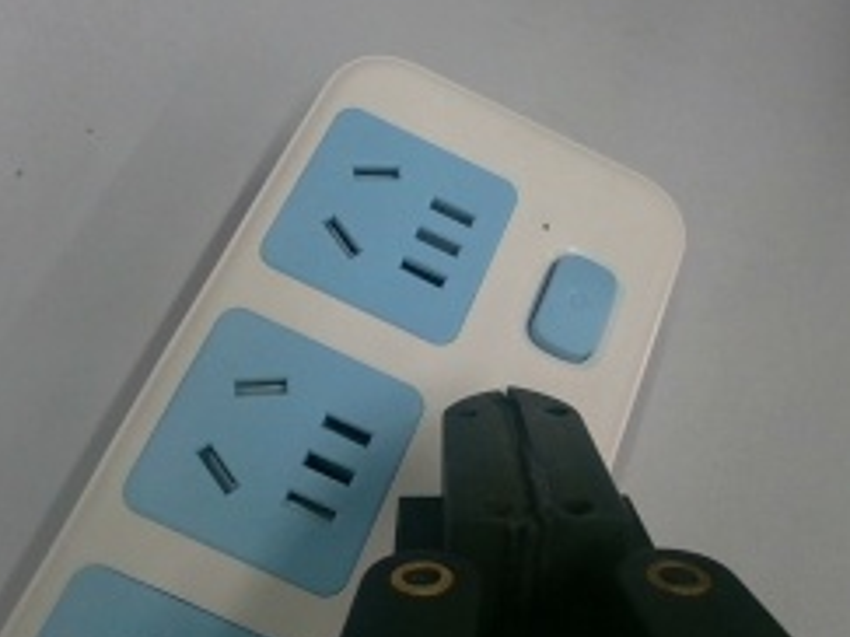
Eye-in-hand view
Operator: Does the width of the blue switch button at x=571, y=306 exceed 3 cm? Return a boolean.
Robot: False
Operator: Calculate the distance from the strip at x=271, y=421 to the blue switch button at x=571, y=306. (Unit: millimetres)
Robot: roughly 53 mm
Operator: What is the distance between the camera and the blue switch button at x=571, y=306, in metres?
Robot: 0.127 m.
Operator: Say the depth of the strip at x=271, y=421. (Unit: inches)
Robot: 4.5 in from the camera.
